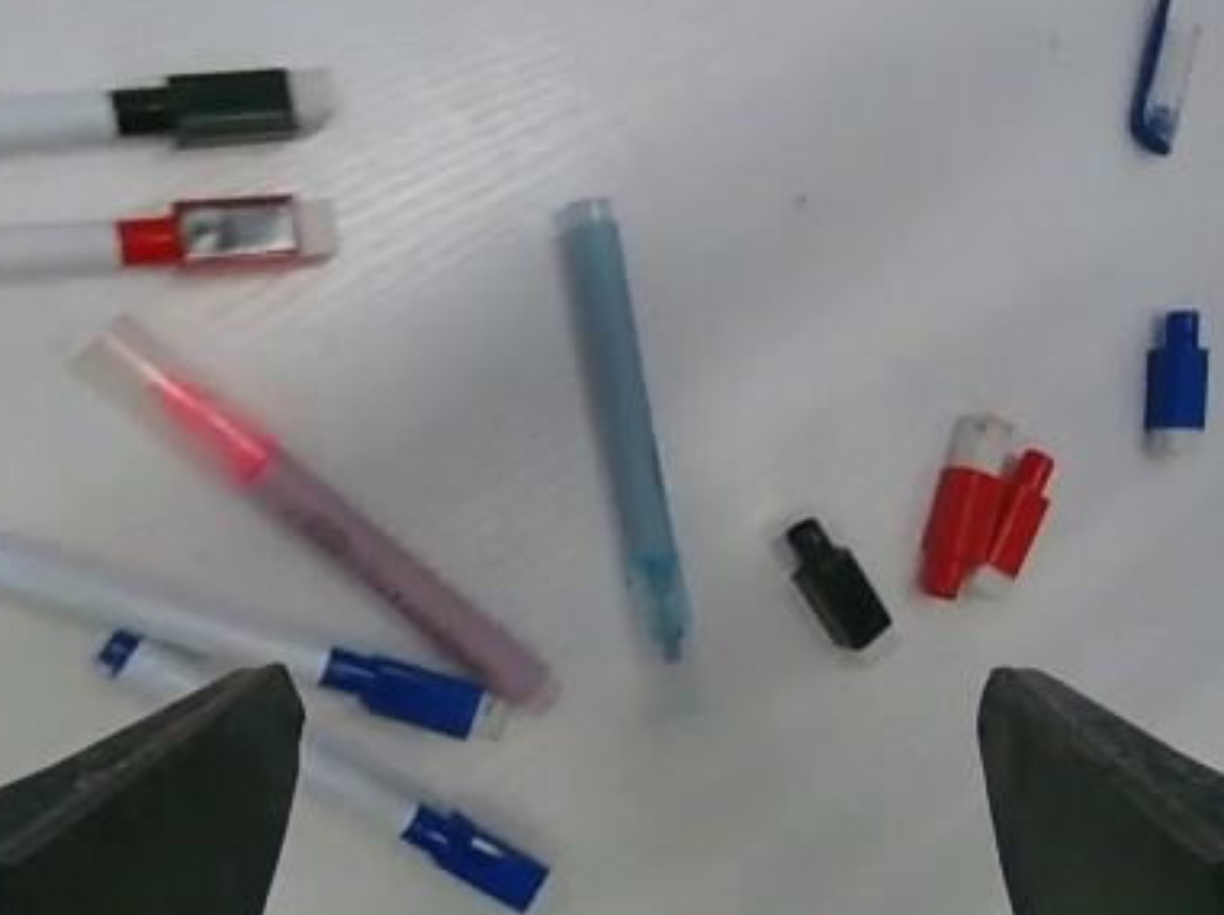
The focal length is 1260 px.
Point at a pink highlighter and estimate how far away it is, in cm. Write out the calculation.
Location: (133, 367)
Endpoints: (99, 341), (550, 702)
Size in the image = sqrt((550 - 99)^2 + (702 - 341)^2) = 578 px
Physical size ≈ 11.9 cm
Depth = focal length * physical size / size in the image = 1260 * 11.9 / 578 = 25.9 cm
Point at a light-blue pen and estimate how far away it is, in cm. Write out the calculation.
Location: (595, 264)
Endpoints: (582, 200), (670, 661)
Size in the image = sqrt((670 - 582)^2 + (661 - 200)^2) = 469 px
Physical size ≈ 10.7 cm
Depth = focal length * physical size / size in the image = 1260 * 10.7 / 469 = 28.7 cm
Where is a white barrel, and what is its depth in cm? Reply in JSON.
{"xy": [53, 120], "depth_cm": 23.0}
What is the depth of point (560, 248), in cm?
28.0
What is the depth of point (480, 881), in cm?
27.3
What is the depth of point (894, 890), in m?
0.33
